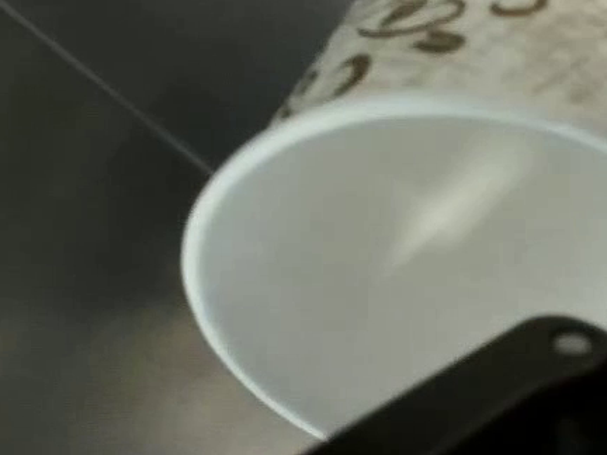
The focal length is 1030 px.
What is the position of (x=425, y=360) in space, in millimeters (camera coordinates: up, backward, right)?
(-26, -201, 24)

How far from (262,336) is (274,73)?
13.8 centimetres

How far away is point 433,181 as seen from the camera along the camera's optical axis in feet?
0.689

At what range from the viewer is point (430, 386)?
0.370 feet

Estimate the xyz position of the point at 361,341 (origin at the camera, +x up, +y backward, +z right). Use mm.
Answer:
(-21, -196, 11)

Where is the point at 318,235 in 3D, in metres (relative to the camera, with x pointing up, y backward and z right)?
(-0.001, -0.190, 0.003)

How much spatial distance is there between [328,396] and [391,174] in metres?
0.045

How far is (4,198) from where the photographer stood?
299mm

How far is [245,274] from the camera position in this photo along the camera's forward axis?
17.5 centimetres

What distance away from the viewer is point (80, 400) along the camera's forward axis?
11.68 inches

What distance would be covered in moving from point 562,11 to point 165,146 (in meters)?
0.204

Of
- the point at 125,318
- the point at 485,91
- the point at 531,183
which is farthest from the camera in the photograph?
the point at 125,318

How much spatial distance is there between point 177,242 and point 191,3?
0.076m

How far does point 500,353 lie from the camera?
0.385 feet

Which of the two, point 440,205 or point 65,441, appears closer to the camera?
point 440,205

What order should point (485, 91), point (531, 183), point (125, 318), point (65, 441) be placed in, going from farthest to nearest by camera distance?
point (125, 318) > point (65, 441) > point (531, 183) > point (485, 91)

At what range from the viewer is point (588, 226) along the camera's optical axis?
205 mm

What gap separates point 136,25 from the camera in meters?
0.302

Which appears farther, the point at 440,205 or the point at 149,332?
the point at 149,332

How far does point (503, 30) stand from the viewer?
139 mm

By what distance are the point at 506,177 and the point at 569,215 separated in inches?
0.61

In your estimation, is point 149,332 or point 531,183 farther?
point 149,332

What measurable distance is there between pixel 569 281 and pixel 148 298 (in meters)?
0.150
